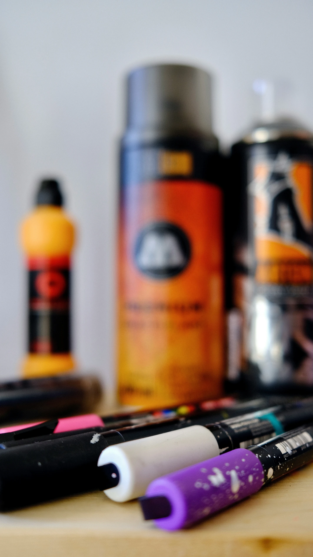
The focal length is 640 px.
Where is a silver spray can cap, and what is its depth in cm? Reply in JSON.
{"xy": [169, 102], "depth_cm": 36.9}
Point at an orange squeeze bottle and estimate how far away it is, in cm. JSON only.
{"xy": [48, 283], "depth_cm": 40.1}
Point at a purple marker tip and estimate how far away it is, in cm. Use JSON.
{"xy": [205, 488], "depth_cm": 22.8}
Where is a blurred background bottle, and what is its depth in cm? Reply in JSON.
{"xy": [168, 240], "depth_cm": 36.5}
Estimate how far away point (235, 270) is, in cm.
38.4
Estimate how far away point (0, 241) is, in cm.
45.6
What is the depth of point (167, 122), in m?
0.369
